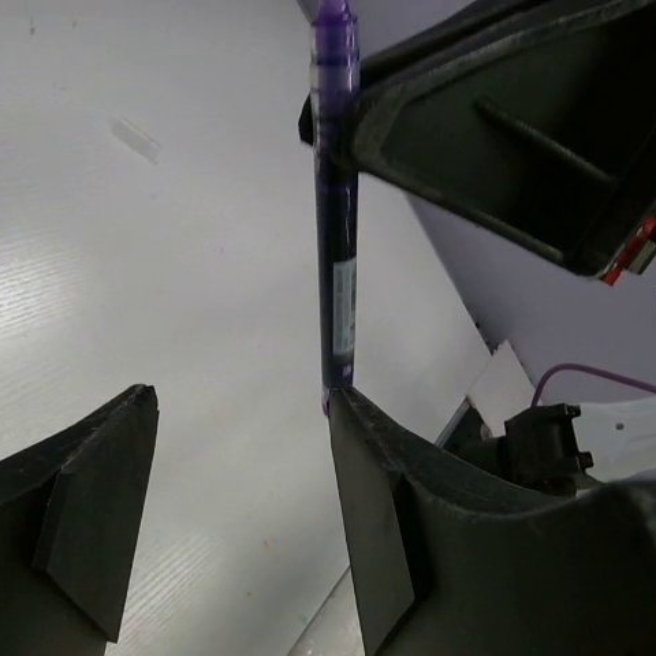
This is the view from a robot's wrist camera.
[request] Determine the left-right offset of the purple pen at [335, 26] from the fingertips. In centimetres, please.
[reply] 1.9 cm right
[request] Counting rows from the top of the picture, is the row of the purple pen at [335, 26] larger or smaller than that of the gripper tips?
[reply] smaller
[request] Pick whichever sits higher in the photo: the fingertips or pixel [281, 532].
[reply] the fingertips
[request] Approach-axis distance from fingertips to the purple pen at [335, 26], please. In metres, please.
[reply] 0.022 m
